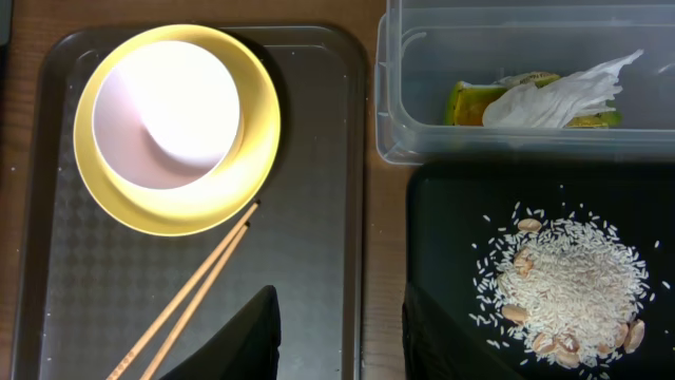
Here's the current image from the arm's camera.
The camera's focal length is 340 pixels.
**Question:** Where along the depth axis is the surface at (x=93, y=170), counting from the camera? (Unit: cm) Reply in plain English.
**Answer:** Seen from the camera, the surface at (x=93, y=170) lies at a depth of 30.2 cm.

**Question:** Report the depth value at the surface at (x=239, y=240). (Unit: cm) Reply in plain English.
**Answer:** Seen from the camera, the surface at (x=239, y=240) lies at a depth of 30.2 cm.

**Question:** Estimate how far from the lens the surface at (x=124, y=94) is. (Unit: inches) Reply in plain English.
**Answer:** From the viewpoint of this photo, the surface at (x=124, y=94) is 11.3 in away.

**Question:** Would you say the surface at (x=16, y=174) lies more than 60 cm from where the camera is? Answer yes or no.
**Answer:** no

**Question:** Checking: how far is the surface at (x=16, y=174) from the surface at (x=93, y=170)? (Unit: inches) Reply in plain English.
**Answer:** The direct distance between the surface at (x=16, y=174) and the surface at (x=93, y=170) works out to 3.6 in.

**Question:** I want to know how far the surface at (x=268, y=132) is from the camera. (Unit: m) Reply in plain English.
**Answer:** Along the camera's viewing axis, the surface at (x=268, y=132) is 0.297 m out.

